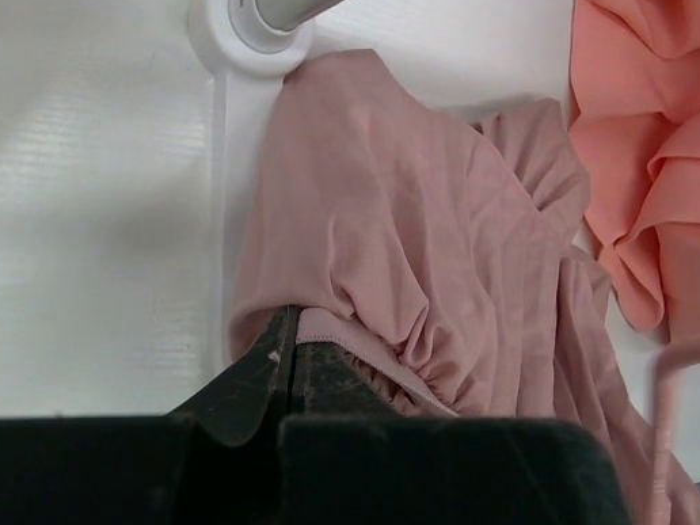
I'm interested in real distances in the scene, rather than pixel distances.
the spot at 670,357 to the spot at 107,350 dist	47.3 centimeters
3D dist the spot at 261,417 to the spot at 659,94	45.0 centimeters
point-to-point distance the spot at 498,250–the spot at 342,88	12.3 centimeters
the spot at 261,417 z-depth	7.6 centimeters
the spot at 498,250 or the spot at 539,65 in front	The spot at 498,250
